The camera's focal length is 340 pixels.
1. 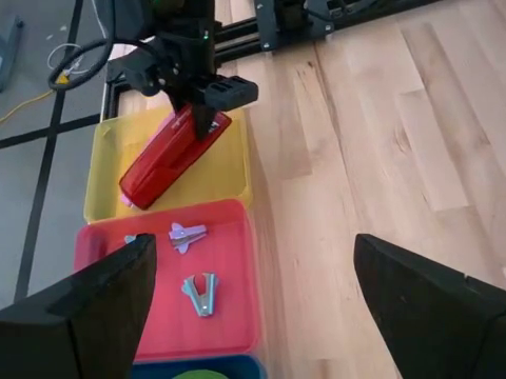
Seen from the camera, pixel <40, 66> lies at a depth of 2.26 m.
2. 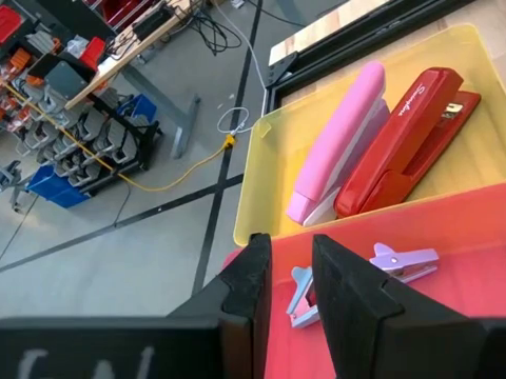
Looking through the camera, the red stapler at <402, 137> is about 0.30 m away.
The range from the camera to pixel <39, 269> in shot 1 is 1.55 m.
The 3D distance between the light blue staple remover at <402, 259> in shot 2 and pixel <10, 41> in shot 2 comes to 2.71 m.
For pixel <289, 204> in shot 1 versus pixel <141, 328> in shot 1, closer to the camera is pixel <141, 328> in shot 1.
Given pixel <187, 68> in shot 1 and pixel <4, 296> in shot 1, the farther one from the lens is pixel <4, 296> in shot 1.
